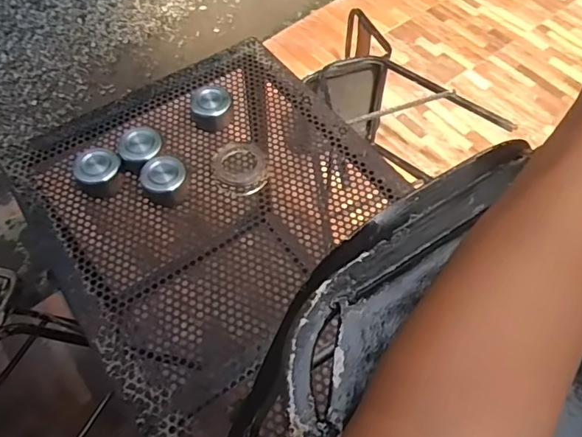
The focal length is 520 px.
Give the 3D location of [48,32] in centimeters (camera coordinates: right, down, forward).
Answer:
(-108.3, -84.2, 224.8)

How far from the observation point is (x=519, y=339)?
228mm

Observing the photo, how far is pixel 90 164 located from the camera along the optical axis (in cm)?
89.2

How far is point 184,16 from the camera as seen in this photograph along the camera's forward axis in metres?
2.38

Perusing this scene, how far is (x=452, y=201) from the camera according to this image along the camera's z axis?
34.7cm

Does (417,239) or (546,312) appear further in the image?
(417,239)

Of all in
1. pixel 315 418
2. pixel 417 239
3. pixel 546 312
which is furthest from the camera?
pixel 417 239

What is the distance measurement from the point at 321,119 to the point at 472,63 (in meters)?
1.43

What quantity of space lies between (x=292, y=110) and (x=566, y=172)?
2.683ft

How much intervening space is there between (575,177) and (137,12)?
2443 millimetres

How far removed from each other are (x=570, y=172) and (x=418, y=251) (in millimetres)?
99

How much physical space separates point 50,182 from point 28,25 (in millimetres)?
1739

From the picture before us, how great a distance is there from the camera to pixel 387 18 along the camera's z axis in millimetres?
2358

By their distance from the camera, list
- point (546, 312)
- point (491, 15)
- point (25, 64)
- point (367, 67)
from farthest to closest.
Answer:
point (491, 15) → point (25, 64) → point (367, 67) → point (546, 312)

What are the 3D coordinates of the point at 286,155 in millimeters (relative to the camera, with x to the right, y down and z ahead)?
(-8, -124, 967)

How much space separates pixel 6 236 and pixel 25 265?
0.509ft

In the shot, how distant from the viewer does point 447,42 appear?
7.378 ft

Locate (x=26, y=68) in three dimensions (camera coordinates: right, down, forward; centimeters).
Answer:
(-108.4, -62.1, 207.4)

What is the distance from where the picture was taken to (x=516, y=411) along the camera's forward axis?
0.723 ft

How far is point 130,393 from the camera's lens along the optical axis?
2.450ft

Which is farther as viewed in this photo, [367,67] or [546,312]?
[367,67]

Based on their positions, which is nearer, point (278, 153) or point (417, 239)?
point (417, 239)

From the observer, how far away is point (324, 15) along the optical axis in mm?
2380
